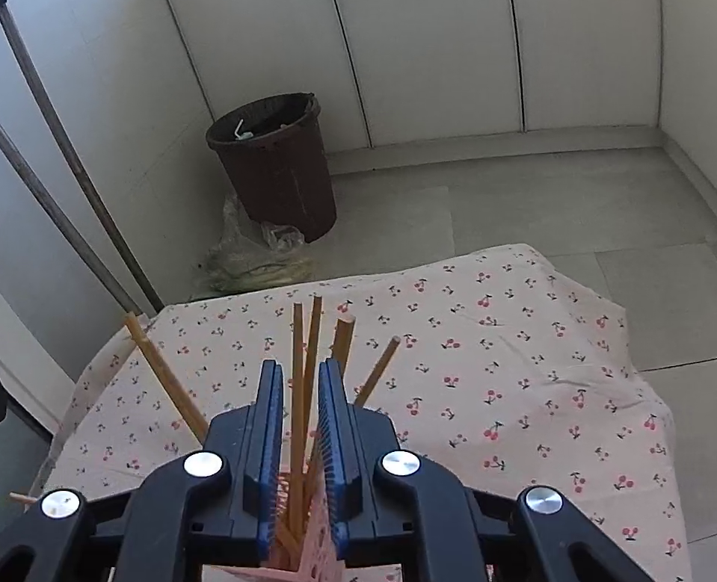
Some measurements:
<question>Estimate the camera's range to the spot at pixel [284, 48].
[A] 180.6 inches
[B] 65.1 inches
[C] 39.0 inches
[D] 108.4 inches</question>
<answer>[C]</answer>
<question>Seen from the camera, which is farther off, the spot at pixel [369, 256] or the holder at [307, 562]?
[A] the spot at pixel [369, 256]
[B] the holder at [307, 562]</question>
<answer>[A]</answer>
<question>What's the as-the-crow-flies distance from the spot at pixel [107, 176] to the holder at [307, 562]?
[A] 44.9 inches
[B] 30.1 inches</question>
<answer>[B]</answer>
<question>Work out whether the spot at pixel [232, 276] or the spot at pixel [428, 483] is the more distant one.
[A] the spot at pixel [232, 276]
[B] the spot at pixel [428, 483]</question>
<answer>[A]</answer>
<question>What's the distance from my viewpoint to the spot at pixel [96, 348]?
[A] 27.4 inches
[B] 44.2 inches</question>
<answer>[A]</answer>
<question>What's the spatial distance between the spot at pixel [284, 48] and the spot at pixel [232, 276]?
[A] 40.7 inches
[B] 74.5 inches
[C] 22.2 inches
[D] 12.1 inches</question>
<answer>[C]</answer>
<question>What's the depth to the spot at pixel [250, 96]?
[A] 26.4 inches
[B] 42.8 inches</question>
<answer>[B]</answer>
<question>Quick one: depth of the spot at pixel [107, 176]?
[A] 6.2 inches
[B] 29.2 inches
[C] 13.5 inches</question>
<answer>[B]</answer>
